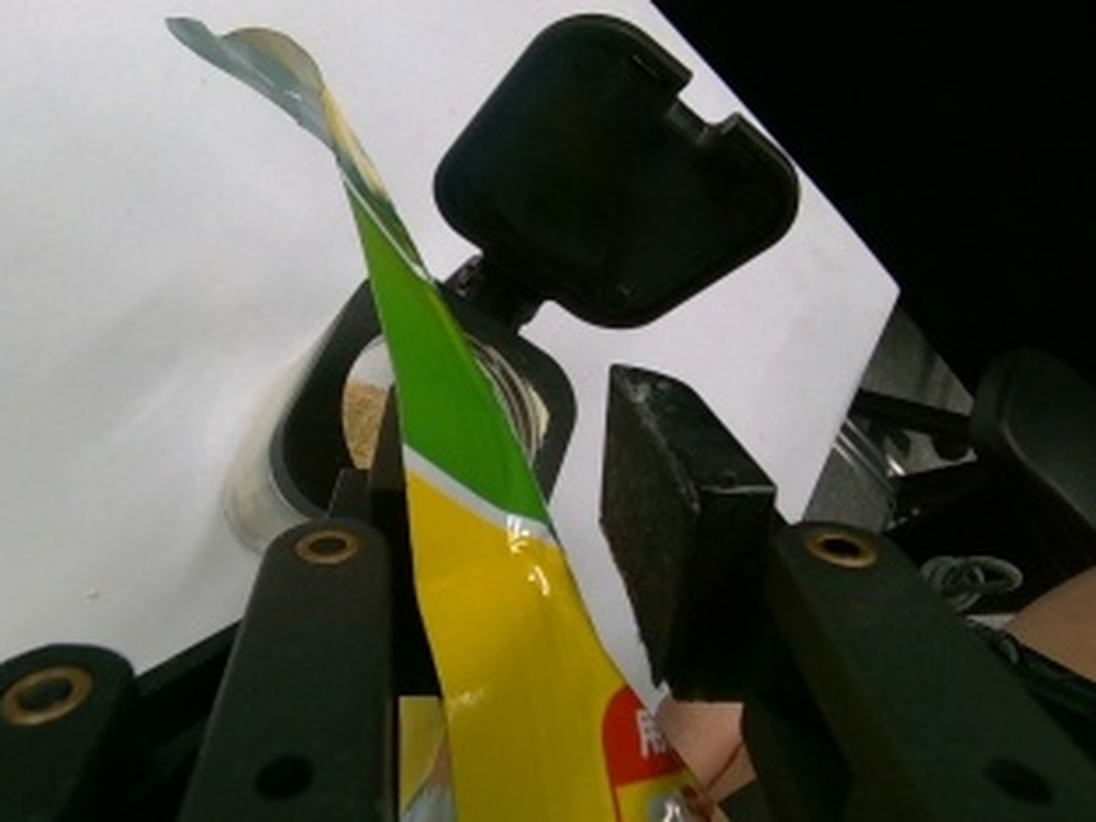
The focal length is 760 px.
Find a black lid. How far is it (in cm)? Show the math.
Pixel: (614, 201)
Endpoints: (495, 91), (713, 279)
Span in the image = √((713 − 495)² + (279 − 91)²) = 288 px
Real span ≈ 7.1 cm
Distance = focal length × real span / span in the image = 760 × 7.1 / 288 = 18.7 cm
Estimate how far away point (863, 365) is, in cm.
42.4
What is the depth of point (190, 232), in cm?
27.0
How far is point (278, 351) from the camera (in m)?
0.273
